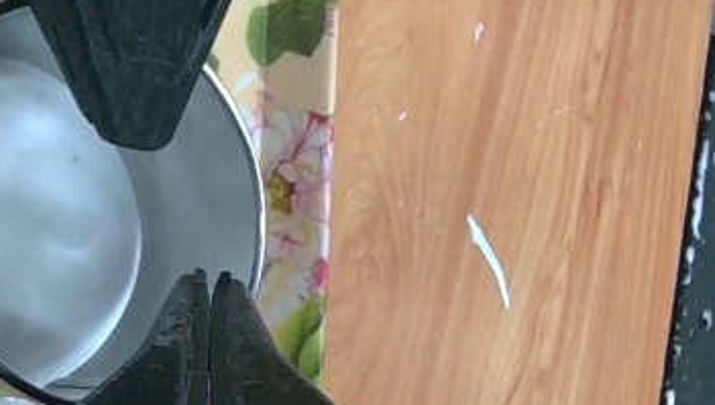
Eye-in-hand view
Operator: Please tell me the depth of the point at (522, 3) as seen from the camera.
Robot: Close to 30.3 cm.
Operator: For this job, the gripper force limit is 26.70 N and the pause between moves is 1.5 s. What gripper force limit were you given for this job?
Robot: 26.70 N
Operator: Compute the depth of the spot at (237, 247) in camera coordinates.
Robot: 17.8 cm from the camera.
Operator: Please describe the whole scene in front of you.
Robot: I am looking down at a shiny round metal container on the left, with dark gripper parts over it. Beside it is a strip of flower-patterned covering, and to the right is a wood-grain surface with a few small pale scraps on it. A dark, speckled edge runs along the far right.
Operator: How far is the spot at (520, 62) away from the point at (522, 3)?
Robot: The distance is about 2.0 cm.
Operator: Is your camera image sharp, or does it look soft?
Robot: It looks somewhat soft, with fine detail slightly blurred.
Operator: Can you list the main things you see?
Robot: Round metal container, floral covering, wood-grain surface, white scraps, dark gripper parts
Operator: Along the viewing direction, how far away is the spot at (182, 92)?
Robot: Depth: 13.7 cm.
